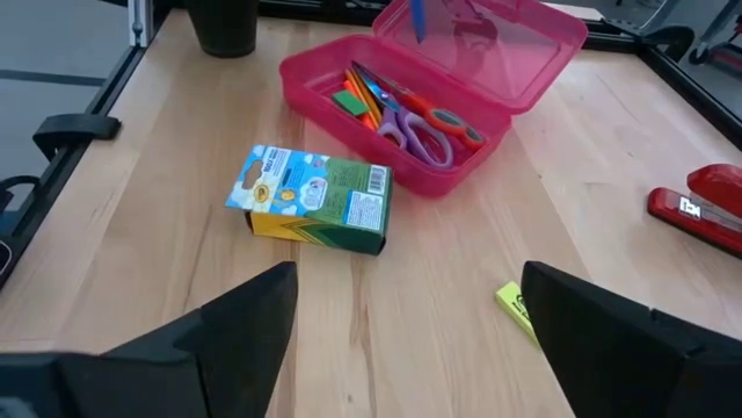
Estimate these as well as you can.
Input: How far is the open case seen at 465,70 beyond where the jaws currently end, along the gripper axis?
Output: Something like 0.352 meters.
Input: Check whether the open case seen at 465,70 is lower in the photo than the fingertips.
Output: No.
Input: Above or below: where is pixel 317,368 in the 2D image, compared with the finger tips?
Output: Pixel 317,368 appears below the finger tips in the 2D image.
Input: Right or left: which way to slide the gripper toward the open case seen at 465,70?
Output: right
